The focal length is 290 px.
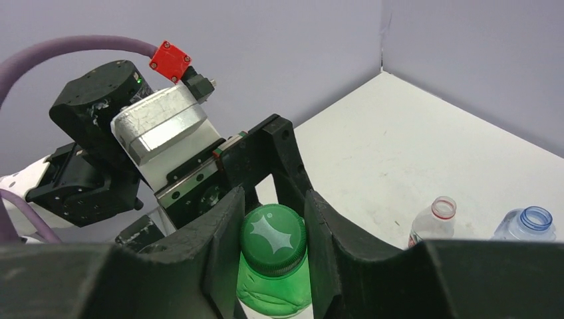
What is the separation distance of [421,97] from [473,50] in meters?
0.19

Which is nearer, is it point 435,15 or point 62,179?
point 62,179

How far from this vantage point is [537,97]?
569mm

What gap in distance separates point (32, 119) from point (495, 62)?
2.980ft

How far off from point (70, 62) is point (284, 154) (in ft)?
1.58

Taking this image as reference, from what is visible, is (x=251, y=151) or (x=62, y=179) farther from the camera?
(x=62, y=179)

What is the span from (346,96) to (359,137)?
176 millimetres

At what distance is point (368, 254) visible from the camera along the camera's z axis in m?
0.07

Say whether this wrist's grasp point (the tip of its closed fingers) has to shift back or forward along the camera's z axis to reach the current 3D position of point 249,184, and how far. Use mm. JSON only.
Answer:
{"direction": "forward", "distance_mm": 75}

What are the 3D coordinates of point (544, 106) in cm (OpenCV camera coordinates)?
(52.8, -10.5, 56.8)

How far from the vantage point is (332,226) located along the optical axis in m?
0.09

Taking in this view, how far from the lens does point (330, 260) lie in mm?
74

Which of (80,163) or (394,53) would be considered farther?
(394,53)

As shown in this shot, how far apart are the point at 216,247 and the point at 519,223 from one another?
0.45m

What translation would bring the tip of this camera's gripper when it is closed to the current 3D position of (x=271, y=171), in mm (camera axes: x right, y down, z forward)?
(-4, -9, 84)

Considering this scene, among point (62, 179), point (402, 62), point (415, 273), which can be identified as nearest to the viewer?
point (415, 273)

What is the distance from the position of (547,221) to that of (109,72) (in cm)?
51.0

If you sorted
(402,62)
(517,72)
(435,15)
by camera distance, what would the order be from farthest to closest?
(402,62), (435,15), (517,72)

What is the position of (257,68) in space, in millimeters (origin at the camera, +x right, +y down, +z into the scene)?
(-54, -215, 682)

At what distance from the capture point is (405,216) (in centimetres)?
59.1

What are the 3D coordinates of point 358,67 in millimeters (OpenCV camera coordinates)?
(233, -273, 856)

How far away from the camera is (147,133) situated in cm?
15.8

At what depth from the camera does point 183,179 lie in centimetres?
19.1

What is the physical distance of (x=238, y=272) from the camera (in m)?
0.12

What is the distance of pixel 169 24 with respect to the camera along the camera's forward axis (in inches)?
21.02

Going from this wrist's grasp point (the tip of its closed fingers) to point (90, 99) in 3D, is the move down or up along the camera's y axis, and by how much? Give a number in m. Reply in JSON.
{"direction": "up", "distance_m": 0.060}

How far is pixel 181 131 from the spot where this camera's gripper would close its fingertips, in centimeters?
6.5
